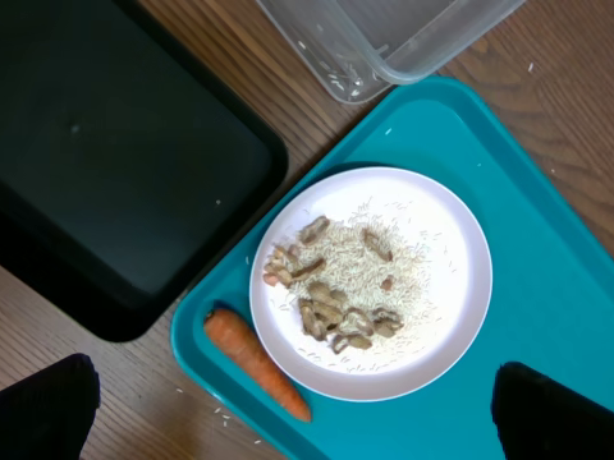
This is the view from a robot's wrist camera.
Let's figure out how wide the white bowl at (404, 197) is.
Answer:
18.5 cm wide.
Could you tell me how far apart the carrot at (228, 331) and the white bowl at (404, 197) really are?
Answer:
roughly 16.6 cm
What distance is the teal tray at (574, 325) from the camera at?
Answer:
35.7 cm, roughly.
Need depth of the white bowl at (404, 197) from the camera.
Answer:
About 31.7 cm from the camera.
